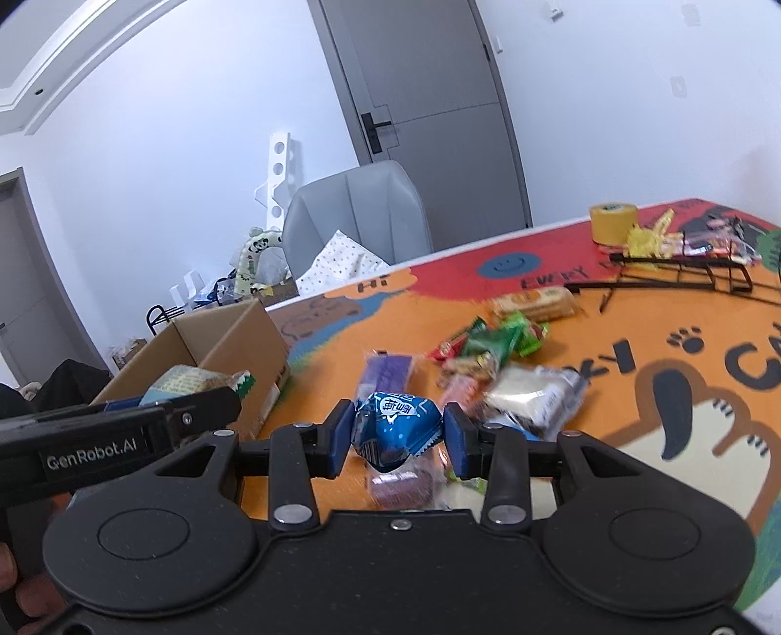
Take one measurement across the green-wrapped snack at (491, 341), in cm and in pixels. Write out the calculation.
True span ≈ 4.3 cm
Edge pixels: (469, 336), (515, 348)
Span in the image = √((515 − 469)² + (348 − 336)²) = 48 px
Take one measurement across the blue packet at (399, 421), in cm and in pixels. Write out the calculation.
True span ≈ 3.3 cm
Edge pixels: (356, 450), (431, 401)
Span in the image = √((431 − 356)² + (450 − 401)²) = 90 px
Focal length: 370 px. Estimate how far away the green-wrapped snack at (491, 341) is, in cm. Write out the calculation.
Distance = focal length × true span ÷ span in the image = 370 × 4.3 ÷ 48 = 33.1 cm
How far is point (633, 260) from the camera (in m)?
0.399
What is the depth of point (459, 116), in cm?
175.2
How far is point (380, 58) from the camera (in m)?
1.579
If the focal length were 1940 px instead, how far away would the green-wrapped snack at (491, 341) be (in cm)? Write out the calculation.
Distance = focal length × true span ÷ span in the image = 1940 × 4.3 ÷ 48 = 173.8 cm
